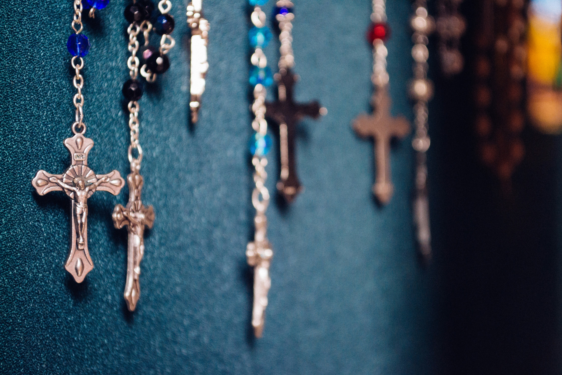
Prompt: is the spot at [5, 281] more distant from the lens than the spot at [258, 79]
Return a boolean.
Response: False

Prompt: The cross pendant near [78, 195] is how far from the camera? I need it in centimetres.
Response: 20.8

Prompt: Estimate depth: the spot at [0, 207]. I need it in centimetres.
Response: 20.3

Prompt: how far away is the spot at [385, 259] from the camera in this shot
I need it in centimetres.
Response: 28.4

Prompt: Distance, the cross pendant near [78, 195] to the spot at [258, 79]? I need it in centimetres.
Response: 7.4

